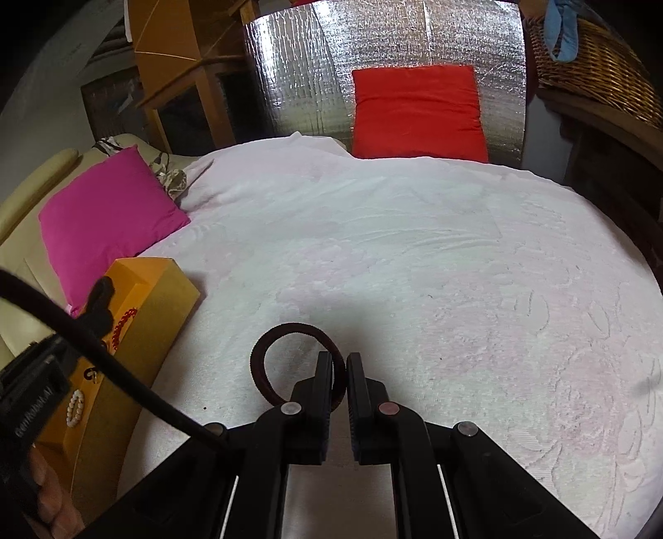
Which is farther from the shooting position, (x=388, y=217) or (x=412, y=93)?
(x=412, y=93)

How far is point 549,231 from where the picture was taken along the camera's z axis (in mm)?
272

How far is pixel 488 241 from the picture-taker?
0.890 feet

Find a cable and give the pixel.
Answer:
(104, 365)

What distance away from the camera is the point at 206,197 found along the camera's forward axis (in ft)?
1.86

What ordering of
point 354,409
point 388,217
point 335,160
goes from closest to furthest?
point 354,409 → point 388,217 → point 335,160

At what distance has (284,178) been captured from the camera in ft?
1.71

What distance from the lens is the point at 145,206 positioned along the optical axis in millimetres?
455

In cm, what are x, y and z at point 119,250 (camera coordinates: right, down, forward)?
(-48.5, -9.4, 41.2)

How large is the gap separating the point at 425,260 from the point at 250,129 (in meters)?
0.96

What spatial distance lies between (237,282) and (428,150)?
0.60m

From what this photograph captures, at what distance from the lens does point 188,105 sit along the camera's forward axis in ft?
2.15

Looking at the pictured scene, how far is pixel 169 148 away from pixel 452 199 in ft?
3.75

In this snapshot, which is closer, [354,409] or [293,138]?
[354,409]

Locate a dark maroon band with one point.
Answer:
[290, 326]

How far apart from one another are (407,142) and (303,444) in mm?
730

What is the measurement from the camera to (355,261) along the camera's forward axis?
28.1cm

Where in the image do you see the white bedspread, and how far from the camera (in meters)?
(414, 249), 0.281 meters

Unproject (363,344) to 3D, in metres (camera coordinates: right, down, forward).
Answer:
(0.023, 0.044, 0.210)

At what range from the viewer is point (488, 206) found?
0.33 meters
